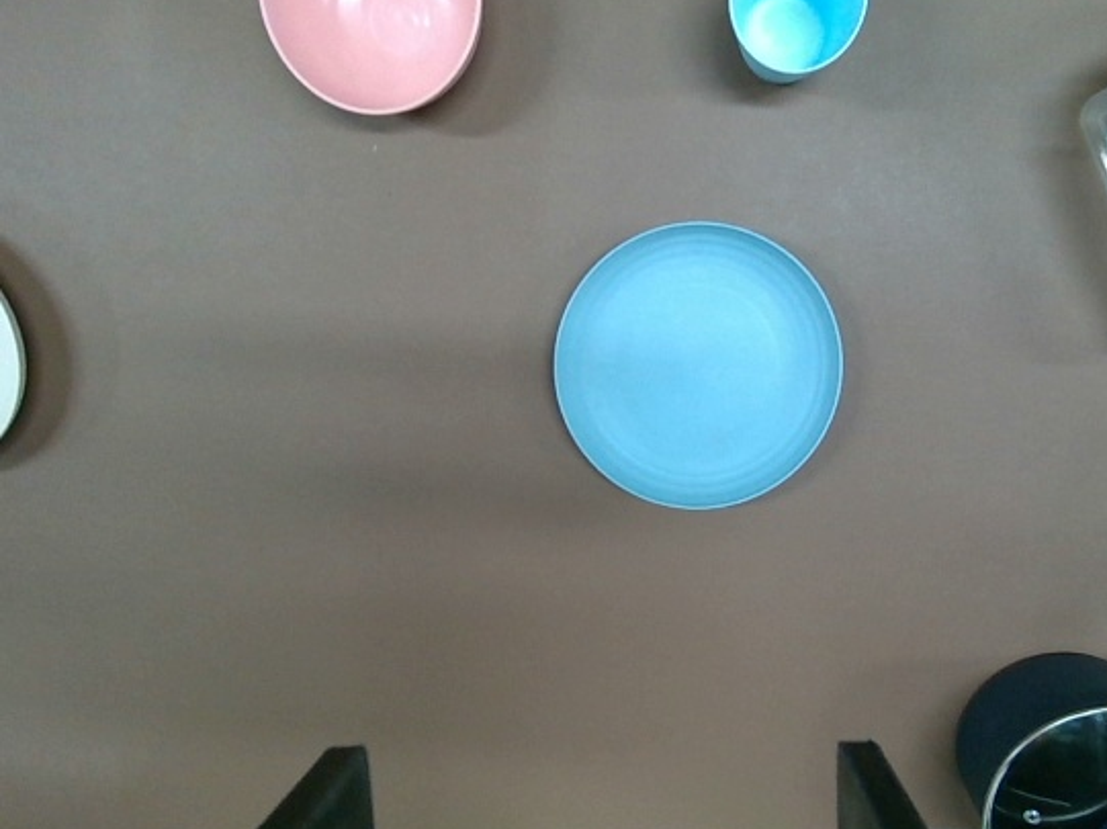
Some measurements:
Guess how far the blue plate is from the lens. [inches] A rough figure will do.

22

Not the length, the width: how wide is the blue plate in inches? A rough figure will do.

8

